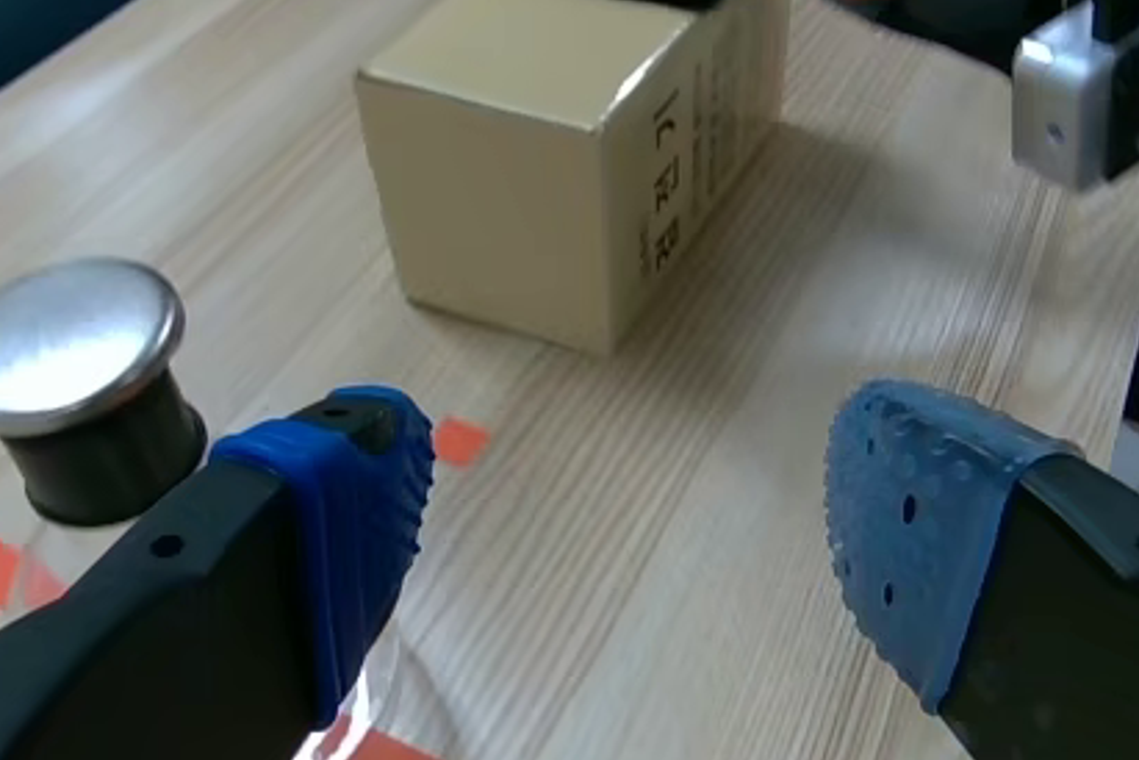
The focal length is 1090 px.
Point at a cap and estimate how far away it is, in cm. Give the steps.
Position in the image: (67, 342)
Endpoints: (8, 457), (178, 297)
Span in the image = √((178 − 8)² + (457 − 297)²) = 233 px
Physical span ≈ 4.8 cm
Depth = focal length × physical span ÷ span in the image = 1090 × 4.8 ÷ 233 = 22.5 cm
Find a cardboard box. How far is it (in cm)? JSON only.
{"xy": [575, 145], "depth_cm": 34.8}
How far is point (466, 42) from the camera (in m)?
0.383
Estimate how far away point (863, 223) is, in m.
0.452
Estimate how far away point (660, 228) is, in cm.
41.6
